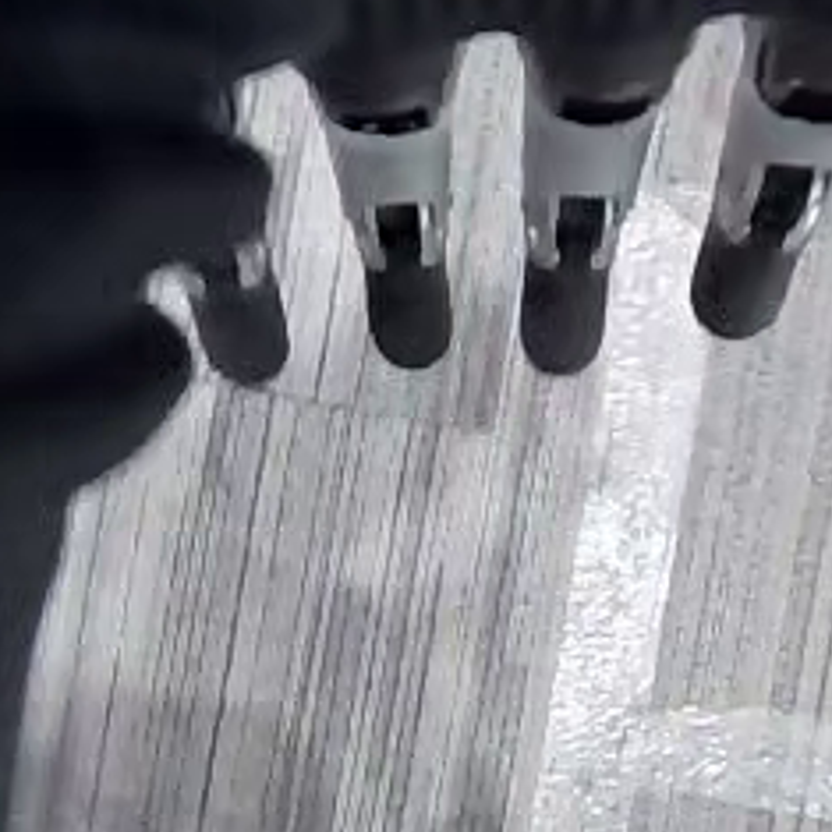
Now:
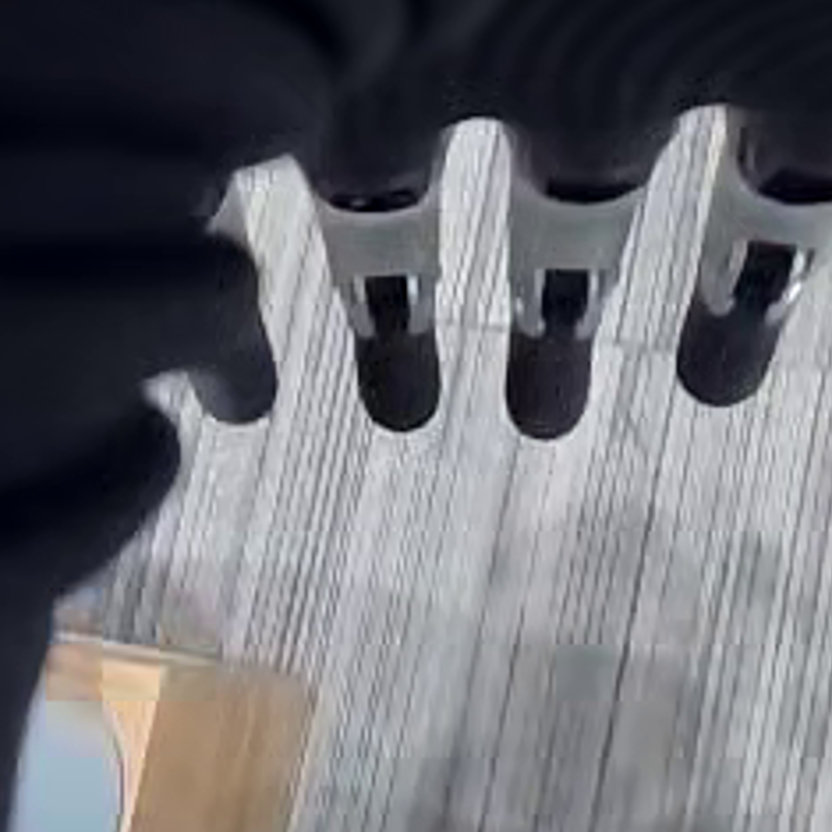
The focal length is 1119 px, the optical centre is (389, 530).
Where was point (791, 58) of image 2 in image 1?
on the gripper
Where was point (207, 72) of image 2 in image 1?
on the gripper
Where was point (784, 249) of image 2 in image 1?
on the gripper
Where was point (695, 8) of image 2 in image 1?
on the gripper
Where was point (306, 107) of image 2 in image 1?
on the gripper
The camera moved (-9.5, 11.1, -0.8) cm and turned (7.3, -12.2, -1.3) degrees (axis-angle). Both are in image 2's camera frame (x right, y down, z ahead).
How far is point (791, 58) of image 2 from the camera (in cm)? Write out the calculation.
In image 1: it moves with the camera, so can't triangulate
Depth by eye ~ 9.5 cm
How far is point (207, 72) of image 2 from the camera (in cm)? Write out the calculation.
In image 1: it moves with the camera, so can't triangulate
Depth by eye ~ 6.1 cm
